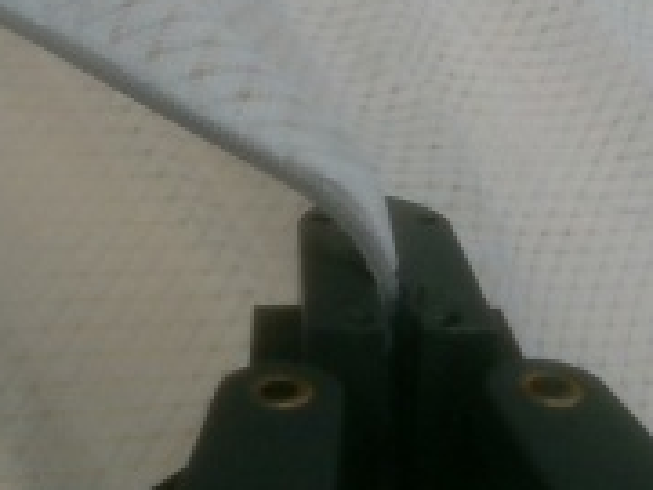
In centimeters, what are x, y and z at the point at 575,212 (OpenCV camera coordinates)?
(7.1, -1.0, 22.7)

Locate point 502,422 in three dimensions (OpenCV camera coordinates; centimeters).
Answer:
(1.5, 1.5, 6.8)

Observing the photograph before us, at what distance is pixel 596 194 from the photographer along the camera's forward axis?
0.232 m

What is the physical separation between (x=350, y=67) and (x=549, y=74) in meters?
0.065

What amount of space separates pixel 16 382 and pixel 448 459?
117mm

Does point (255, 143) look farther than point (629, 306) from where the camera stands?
No

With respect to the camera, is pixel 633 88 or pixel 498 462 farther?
pixel 633 88

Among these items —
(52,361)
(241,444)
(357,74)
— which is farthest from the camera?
(357,74)

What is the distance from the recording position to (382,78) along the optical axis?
0.223 metres

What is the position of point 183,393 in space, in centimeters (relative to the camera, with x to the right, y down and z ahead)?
(-3.2, 3.3, 17.6)

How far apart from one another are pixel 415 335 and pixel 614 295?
158 mm

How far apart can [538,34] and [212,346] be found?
144 mm

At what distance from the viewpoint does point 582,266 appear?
0.222m

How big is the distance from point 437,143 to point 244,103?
0.388 feet

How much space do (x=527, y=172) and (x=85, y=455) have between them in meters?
0.141

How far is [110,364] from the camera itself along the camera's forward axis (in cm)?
17.4

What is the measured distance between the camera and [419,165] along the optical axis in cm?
21.7

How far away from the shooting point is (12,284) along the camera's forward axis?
0.571 ft

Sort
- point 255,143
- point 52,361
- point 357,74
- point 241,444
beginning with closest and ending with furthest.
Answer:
point 241,444 → point 255,143 → point 52,361 → point 357,74

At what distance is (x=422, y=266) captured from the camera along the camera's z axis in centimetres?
9.2

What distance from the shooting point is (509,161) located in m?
0.227

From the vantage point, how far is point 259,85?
11.5 centimetres

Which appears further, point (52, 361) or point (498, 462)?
point (52, 361)
